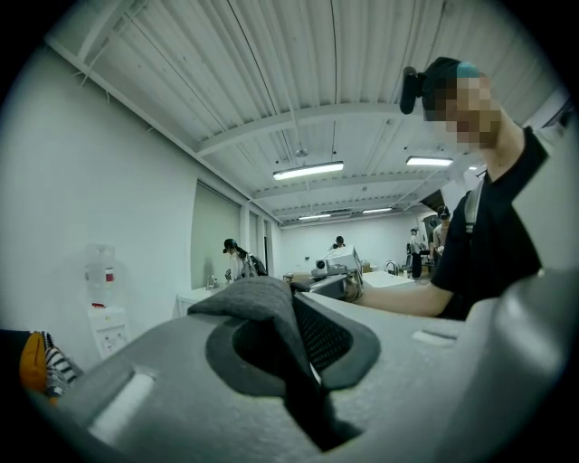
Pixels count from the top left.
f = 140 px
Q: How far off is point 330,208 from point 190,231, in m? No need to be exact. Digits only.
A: 3.8
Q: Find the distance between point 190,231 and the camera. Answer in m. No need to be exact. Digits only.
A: 1.7
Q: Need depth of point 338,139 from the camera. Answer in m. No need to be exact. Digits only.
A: 1.9
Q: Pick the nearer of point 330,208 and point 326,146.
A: point 326,146
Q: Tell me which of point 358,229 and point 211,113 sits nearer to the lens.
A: point 211,113
